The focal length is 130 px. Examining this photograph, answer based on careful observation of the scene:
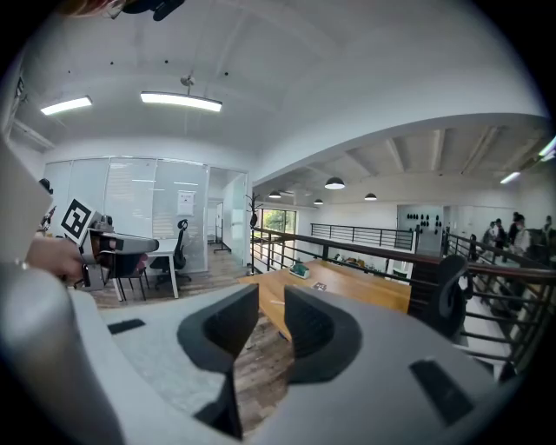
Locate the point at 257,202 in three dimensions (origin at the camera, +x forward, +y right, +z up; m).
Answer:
(6.237, -0.676, 0.941)

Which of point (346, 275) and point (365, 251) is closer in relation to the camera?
point (346, 275)

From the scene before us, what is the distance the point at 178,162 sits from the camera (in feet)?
7.236

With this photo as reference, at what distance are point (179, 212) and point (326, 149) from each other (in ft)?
9.070

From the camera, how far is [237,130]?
2.763 metres

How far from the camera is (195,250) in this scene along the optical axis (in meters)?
2.524

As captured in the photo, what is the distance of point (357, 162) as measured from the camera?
4.092 m

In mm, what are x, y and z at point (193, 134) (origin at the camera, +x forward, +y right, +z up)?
(2266, -1688, 1888)

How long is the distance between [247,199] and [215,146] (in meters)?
1.423

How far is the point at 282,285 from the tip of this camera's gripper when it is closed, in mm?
884

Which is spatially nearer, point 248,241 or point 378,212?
point 248,241

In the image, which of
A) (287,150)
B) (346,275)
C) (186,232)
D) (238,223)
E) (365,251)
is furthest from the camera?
(238,223)

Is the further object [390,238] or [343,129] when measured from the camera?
[390,238]

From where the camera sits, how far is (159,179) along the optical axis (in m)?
2.029

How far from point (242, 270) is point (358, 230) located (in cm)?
639.9

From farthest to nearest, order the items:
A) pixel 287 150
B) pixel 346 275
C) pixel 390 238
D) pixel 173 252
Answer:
1. pixel 390 238
2. pixel 287 150
3. pixel 173 252
4. pixel 346 275

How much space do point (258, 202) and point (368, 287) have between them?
5.827 m

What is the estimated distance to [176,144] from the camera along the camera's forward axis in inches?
83.69

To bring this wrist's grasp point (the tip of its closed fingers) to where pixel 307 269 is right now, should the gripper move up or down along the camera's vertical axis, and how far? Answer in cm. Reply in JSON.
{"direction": "down", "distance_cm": 34.6}

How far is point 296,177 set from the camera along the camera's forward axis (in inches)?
253.37

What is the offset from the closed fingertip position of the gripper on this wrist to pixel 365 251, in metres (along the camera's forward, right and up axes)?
(1.041, 0.961, -0.253)

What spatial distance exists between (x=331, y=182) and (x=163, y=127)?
4066mm

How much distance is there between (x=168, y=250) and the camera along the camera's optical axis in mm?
1507

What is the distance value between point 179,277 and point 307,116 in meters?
3.578

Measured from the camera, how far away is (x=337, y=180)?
3.016 metres

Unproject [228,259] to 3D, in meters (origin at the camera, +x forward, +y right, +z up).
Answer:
(3.571, -1.247, -1.087)

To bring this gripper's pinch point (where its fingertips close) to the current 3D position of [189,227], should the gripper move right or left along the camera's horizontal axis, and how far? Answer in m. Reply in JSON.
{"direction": "left", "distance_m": 1.672}
